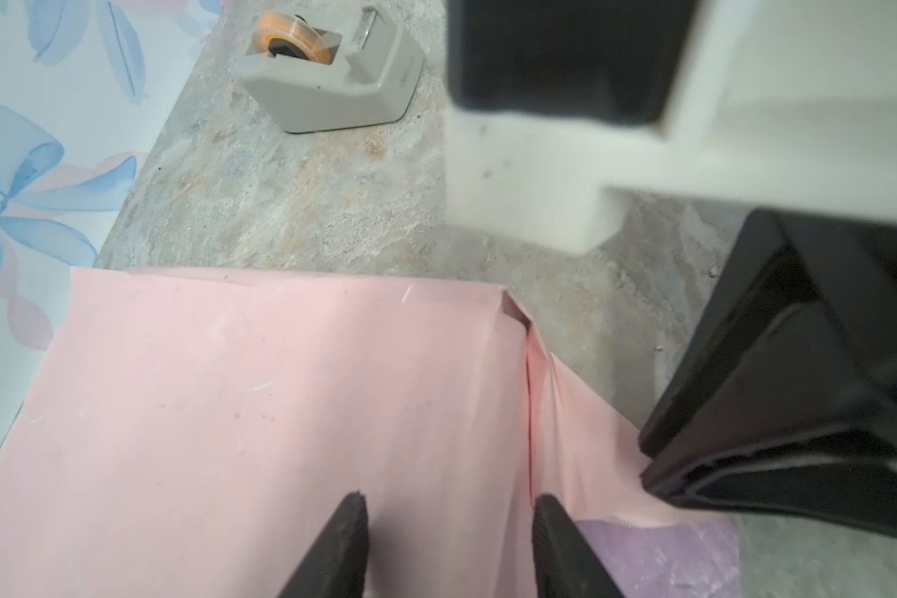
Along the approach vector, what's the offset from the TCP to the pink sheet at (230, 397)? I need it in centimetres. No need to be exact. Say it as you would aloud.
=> four centimetres
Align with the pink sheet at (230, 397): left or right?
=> left
